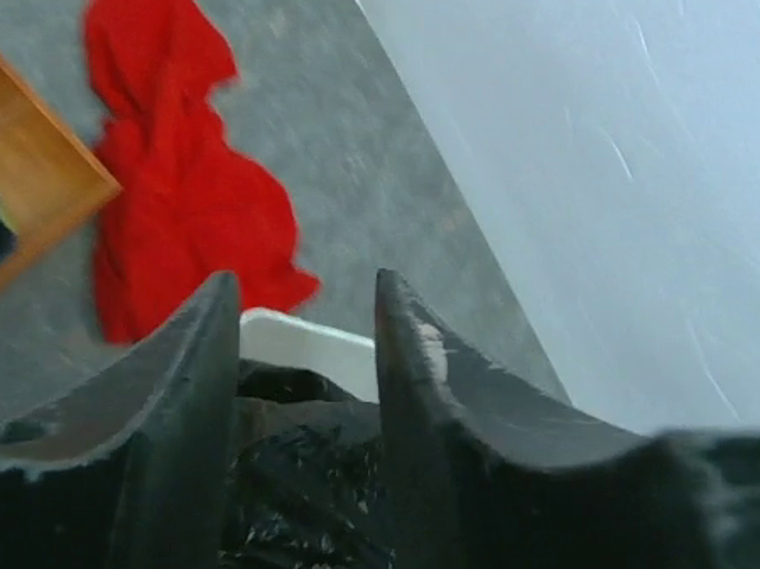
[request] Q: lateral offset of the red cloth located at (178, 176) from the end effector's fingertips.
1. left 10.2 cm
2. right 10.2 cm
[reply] 1
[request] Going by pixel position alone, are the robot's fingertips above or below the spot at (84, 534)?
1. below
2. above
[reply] 2
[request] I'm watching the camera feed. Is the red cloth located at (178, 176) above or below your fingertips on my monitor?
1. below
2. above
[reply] 2
